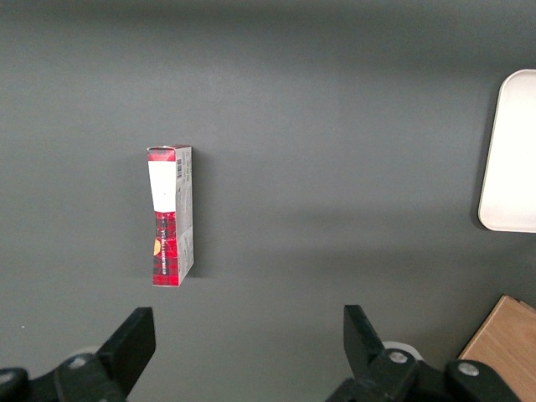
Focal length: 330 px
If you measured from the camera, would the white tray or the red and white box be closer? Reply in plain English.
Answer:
That's the red and white box.
